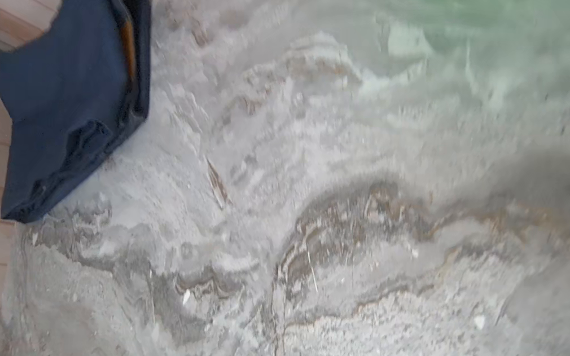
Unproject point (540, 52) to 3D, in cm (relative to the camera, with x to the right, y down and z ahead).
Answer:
(13.0, -5.9, 18.4)

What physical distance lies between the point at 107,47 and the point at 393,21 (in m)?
0.34

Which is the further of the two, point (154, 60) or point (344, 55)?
point (154, 60)

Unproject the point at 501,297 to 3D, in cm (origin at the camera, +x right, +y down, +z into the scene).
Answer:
(10.5, 5.4, 16.8)

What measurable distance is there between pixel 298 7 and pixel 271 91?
0.07m

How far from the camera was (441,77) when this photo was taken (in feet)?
0.71

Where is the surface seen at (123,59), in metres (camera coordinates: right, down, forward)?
(-0.176, -0.121, 0.461)

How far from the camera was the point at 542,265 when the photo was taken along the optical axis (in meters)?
0.16

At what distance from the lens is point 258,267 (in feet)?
0.92

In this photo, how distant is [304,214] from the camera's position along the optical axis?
0.26 meters

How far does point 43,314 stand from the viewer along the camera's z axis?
1.695ft

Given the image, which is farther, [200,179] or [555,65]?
[200,179]

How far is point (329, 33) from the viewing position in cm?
28.7

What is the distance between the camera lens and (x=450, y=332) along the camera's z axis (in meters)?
0.18

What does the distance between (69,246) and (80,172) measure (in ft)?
0.29

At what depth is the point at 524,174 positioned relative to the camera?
175 mm

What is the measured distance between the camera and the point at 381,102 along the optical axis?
0.24 m

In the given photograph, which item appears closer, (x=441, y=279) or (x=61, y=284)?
(x=441, y=279)

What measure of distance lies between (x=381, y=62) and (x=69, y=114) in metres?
0.46

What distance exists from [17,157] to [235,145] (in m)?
0.44

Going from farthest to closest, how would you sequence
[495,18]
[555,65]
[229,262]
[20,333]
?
[20,333], [229,262], [495,18], [555,65]

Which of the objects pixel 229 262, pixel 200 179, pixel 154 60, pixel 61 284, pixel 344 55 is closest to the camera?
pixel 344 55

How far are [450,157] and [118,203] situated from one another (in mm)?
368
